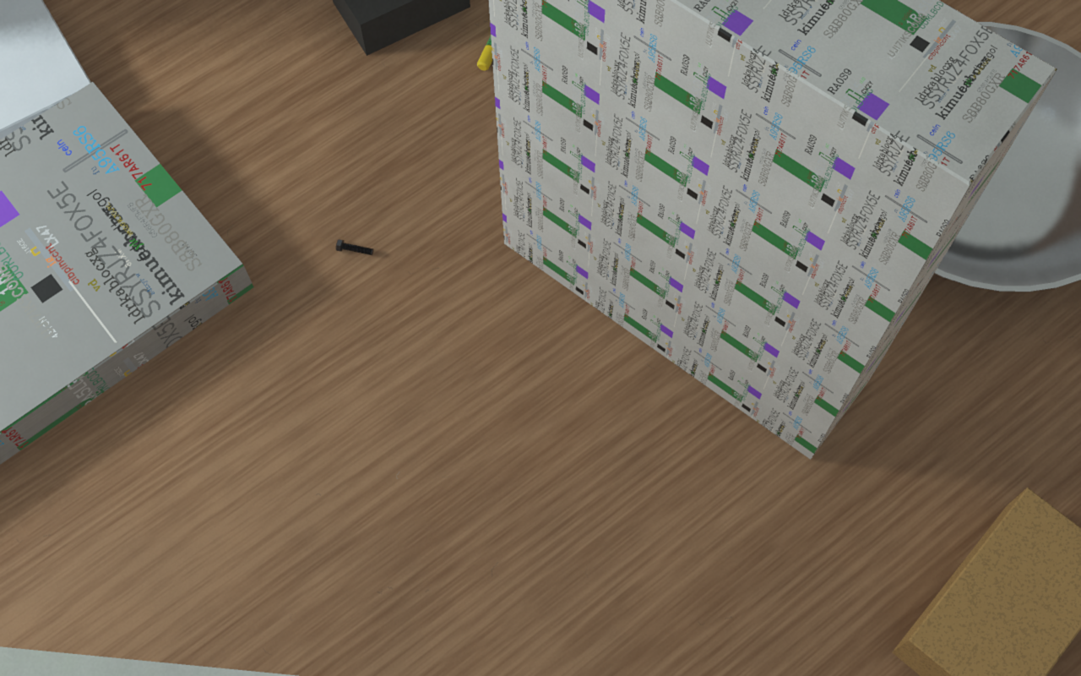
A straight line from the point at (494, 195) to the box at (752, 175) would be 26.1 cm long.
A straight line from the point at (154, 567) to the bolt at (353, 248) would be 19.8 cm long.
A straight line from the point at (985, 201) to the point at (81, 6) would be 54.1 cm long.
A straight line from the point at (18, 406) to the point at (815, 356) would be 39.3 cm long.
